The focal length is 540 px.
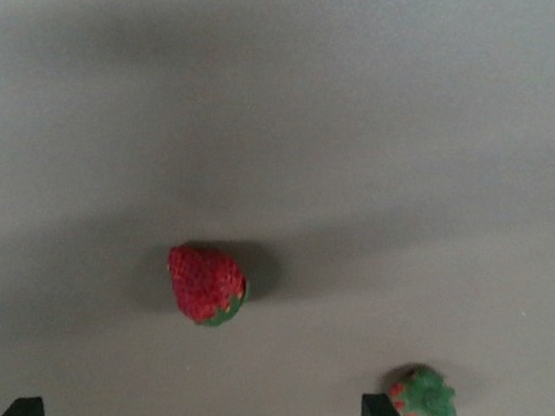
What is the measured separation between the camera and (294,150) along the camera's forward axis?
22.7cm

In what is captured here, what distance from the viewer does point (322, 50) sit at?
0.691ft

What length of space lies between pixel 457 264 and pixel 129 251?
151 millimetres

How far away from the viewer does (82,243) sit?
9.59 inches

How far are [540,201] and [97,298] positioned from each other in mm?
207

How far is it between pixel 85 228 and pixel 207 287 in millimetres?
63

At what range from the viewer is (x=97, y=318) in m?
0.261

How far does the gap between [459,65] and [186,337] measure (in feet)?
0.576

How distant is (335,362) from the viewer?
0.273m

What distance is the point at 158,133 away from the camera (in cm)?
22.3

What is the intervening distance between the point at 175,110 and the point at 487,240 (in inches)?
5.86

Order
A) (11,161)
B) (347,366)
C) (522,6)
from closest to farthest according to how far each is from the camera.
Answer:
(522,6), (11,161), (347,366)

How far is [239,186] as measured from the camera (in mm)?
234

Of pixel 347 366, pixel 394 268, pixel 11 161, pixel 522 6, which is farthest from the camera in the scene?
pixel 347 366

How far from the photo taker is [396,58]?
0.212 m

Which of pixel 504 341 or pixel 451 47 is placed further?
pixel 504 341

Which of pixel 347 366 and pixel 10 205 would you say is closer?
pixel 10 205

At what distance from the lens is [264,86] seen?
0.216 m

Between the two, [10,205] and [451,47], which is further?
[10,205]

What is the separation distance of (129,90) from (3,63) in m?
0.052

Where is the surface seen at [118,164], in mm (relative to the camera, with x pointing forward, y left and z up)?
(228, 69, 19)

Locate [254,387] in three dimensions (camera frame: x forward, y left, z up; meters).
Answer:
(0.279, 0.012, -0.093)

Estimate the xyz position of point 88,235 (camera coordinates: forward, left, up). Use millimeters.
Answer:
(242, 87, -12)
